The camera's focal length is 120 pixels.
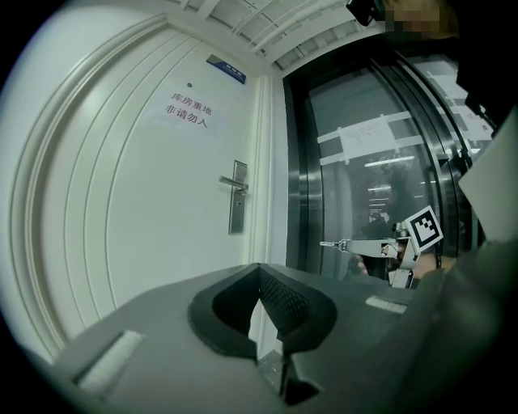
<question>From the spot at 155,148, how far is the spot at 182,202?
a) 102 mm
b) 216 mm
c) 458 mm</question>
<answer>b</answer>
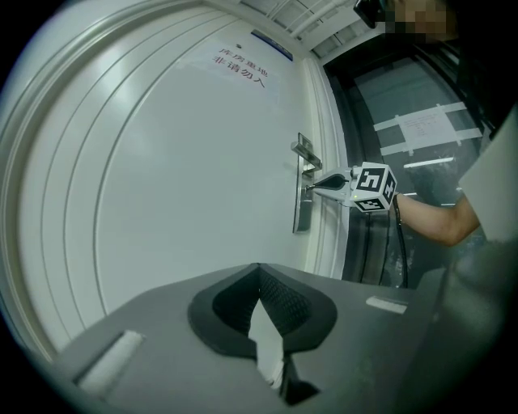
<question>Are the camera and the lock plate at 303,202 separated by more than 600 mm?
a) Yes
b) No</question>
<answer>b</answer>
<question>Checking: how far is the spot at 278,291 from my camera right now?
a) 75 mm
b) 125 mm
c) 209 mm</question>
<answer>a</answer>
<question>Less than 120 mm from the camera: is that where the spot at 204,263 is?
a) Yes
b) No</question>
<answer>b</answer>
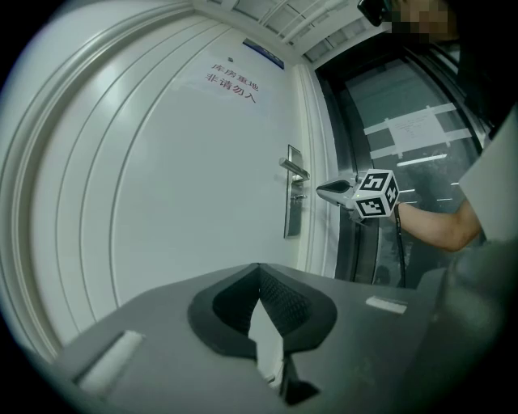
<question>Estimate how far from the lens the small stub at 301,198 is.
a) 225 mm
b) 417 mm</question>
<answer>b</answer>
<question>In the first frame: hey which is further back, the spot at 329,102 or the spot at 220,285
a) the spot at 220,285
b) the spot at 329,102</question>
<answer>b</answer>
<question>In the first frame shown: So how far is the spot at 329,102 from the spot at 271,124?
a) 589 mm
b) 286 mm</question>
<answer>a</answer>
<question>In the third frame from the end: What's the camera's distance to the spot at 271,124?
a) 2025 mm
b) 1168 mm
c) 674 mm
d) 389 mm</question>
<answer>c</answer>
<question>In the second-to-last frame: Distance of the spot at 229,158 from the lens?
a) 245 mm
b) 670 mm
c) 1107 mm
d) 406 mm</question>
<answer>a</answer>
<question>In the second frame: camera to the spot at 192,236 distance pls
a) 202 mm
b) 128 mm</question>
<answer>a</answer>
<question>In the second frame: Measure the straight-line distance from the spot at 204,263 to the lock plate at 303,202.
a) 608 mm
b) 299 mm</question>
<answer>b</answer>
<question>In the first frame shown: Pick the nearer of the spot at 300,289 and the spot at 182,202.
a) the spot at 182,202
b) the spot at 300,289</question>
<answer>b</answer>
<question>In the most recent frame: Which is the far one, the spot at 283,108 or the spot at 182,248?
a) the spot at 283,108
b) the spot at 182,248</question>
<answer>a</answer>
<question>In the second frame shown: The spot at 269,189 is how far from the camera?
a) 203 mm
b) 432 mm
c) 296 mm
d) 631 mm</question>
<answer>c</answer>
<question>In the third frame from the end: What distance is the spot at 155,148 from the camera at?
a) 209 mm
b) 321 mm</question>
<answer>b</answer>
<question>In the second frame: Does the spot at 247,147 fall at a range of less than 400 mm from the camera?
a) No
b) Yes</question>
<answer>b</answer>
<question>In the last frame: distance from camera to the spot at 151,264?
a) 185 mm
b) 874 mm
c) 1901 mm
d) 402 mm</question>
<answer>a</answer>
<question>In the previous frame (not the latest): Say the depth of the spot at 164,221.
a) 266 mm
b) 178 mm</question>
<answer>b</answer>
